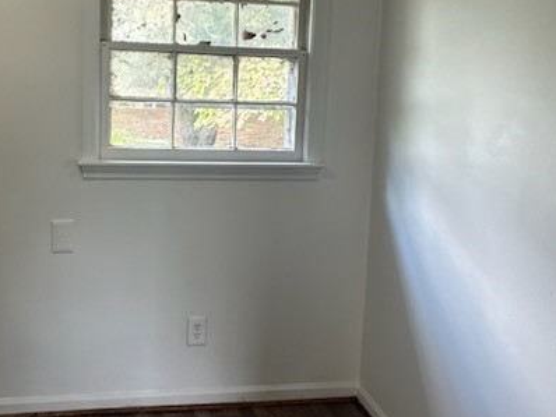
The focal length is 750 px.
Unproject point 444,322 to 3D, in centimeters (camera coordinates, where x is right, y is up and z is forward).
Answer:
(56, -38, 256)

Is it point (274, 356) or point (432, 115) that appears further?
point (274, 356)

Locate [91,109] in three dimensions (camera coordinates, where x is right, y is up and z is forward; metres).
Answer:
(-0.72, 0.38, 2.85)

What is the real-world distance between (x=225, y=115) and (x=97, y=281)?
84cm

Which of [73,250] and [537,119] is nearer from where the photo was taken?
[537,119]

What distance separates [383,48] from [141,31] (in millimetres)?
978

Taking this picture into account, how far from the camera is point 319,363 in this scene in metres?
3.30

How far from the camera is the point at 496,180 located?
7.29 feet

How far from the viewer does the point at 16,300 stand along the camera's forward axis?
293 centimetres

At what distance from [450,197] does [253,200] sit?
89 cm

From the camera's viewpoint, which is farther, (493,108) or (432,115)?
(432,115)

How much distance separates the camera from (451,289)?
8.24ft

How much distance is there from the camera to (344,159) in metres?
3.14

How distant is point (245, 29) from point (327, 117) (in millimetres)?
495

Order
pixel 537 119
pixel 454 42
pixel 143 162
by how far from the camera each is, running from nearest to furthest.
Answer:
pixel 537 119, pixel 454 42, pixel 143 162

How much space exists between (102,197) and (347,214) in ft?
3.35

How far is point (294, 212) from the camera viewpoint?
3135 mm

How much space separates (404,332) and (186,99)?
1.24m

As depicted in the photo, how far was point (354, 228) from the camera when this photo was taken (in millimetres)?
3214

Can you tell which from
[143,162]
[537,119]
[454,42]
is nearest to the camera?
[537,119]

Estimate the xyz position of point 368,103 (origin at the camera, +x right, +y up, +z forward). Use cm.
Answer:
(38, 44, 312)

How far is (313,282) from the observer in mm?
3217

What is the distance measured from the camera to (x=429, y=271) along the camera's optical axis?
2673mm
